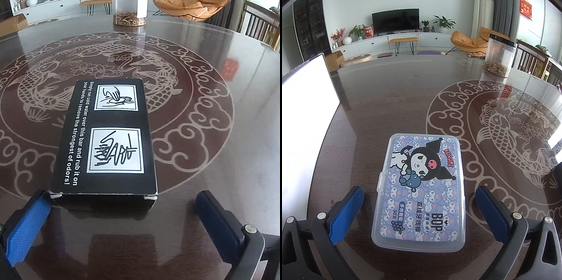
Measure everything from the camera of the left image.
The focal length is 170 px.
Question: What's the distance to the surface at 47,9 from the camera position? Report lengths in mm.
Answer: 1777 millimetres

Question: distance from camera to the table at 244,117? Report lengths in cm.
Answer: 15.1 centimetres

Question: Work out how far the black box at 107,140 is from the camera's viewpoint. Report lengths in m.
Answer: 0.093 metres

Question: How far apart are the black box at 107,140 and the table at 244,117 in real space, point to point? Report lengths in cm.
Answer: 13.9 centimetres

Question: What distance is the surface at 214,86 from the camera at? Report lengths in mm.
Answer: 177 millimetres

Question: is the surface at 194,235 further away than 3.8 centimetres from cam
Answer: yes

